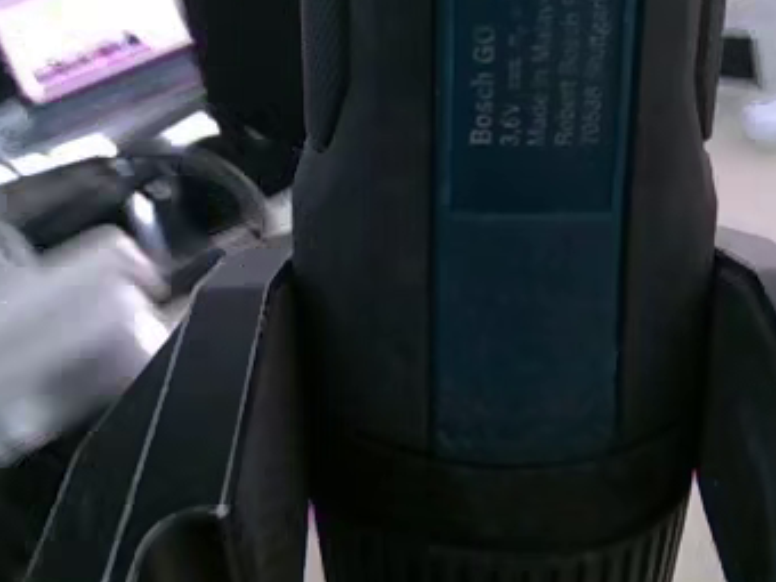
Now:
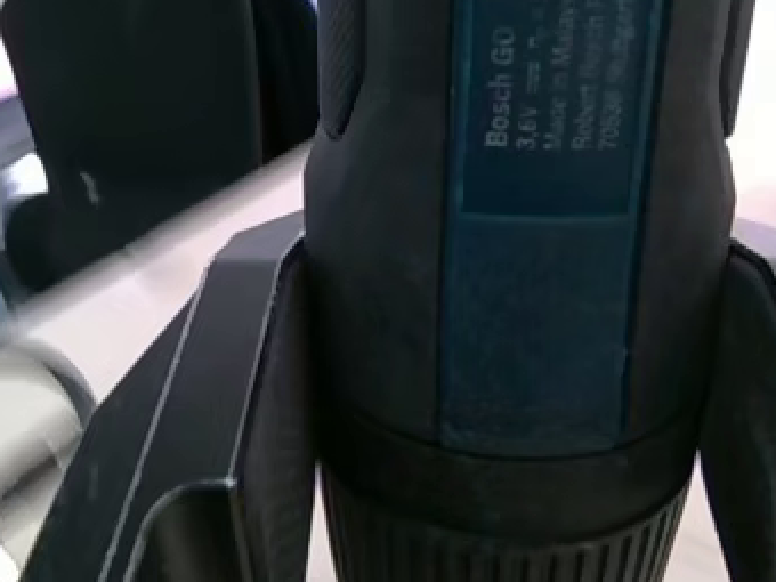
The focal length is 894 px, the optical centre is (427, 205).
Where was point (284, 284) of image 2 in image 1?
on the gripper
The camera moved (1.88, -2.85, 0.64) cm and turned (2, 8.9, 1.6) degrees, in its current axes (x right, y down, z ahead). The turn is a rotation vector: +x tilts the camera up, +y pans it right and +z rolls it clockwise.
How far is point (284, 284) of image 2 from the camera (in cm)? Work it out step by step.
In image 1: it moves with the camera, so can't triangulate
Estimated depth ≈ 7.7 cm
